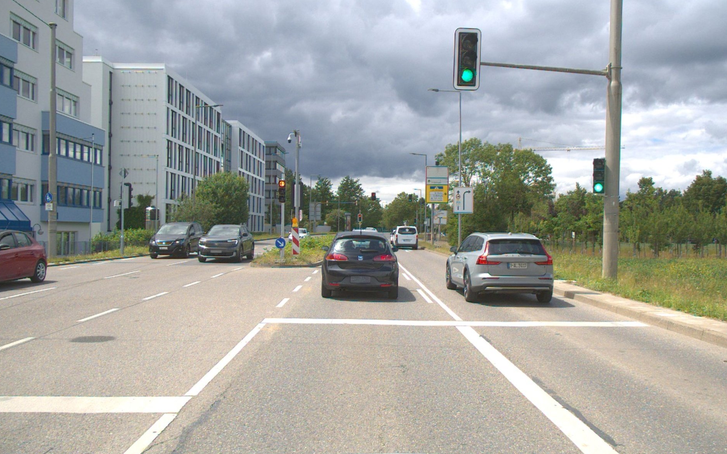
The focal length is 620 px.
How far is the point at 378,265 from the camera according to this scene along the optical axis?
13.2 meters

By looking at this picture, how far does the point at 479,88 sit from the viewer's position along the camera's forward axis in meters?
15.2

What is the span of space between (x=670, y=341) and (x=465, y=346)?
2963mm

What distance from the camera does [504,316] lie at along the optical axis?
451 inches

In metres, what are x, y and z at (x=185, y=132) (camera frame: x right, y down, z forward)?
(-22.42, -11.33, 79.03)

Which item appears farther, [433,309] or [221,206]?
[221,206]

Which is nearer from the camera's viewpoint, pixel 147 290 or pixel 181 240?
pixel 147 290

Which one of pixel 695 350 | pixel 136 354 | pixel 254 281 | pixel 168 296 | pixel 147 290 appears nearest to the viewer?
pixel 136 354

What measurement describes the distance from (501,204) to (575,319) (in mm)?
68924

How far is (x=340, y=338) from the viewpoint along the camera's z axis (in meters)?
8.83

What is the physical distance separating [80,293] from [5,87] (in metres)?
33.9

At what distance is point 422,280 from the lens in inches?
754

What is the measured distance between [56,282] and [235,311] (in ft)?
28.6

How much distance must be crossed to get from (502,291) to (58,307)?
880cm

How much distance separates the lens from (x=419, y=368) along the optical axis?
7.01 meters

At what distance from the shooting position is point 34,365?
22.9 ft

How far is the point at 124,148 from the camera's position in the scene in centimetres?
7115

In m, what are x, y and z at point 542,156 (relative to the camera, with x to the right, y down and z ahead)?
(22.15, -8.35, 76.71)

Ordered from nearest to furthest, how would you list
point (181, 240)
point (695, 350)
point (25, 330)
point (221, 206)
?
1. point (695, 350)
2. point (25, 330)
3. point (181, 240)
4. point (221, 206)

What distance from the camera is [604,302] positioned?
1276 centimetres

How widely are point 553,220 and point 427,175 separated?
1262 centimetres

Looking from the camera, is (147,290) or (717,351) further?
(147,290)

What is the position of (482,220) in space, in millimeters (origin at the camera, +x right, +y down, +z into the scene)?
(15043, -723, 78366)
